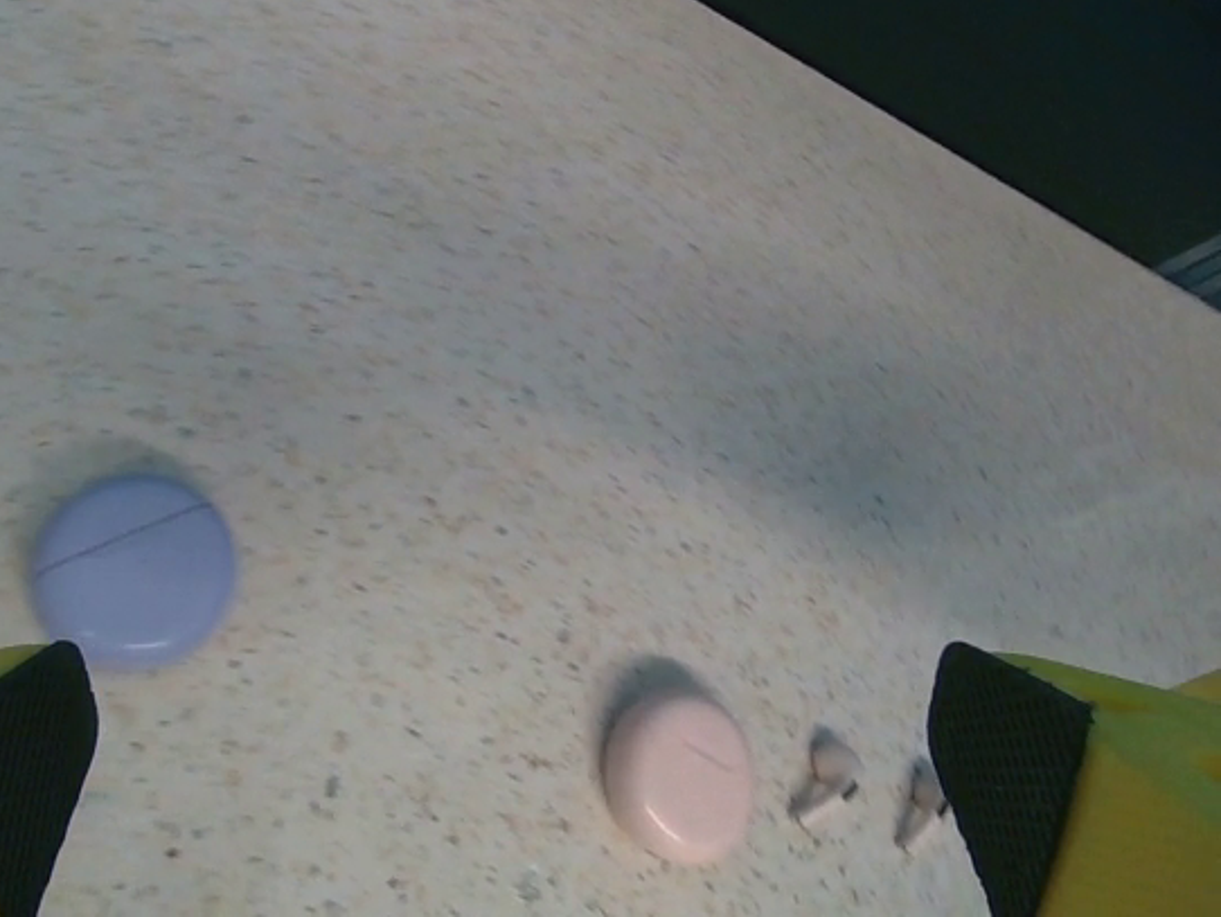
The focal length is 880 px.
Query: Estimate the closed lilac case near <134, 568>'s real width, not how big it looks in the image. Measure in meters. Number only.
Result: 0.048
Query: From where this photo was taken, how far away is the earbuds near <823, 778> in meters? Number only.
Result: 0.299
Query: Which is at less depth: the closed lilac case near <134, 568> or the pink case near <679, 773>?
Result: closed lilac case
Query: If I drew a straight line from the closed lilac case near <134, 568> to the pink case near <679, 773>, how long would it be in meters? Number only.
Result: 0.165
